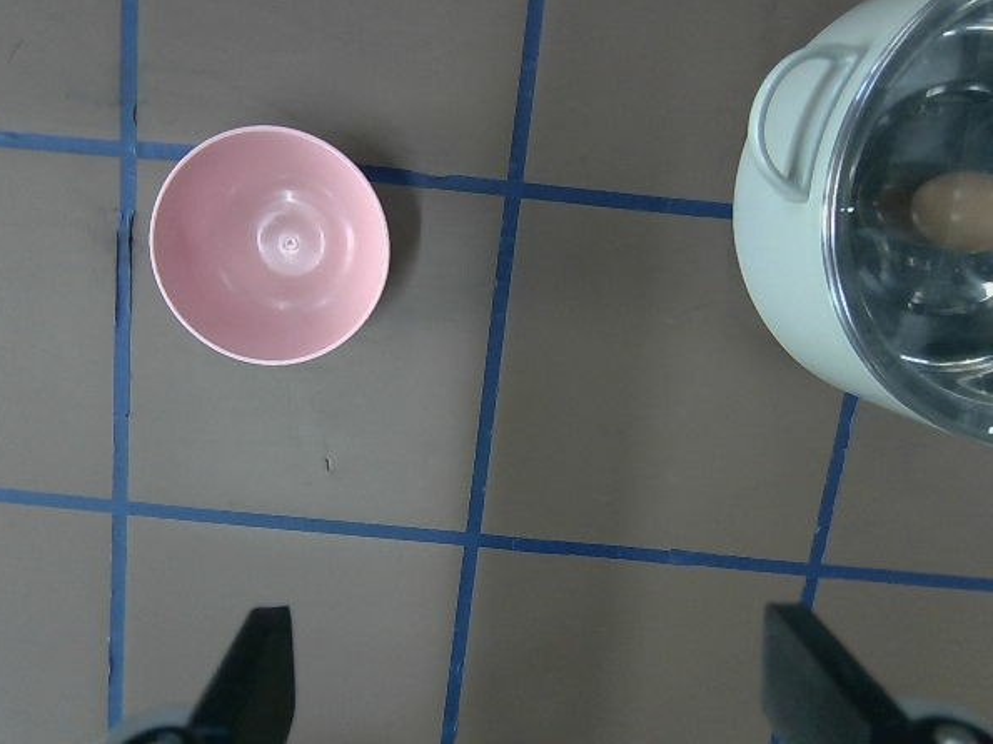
How far left or right should I steer the arm to line up with the egg near column 950, row 202? Use m. Right 0.257 metres.
How much more must the gripper move forward for its fingers to be level with the lid near column 910, row 222? Use m. ~0.290 metres.
Find the left/right offset of the lid near column 910, row 222 relative to the tips of the gripper. Use m. Right 0.242 metres.
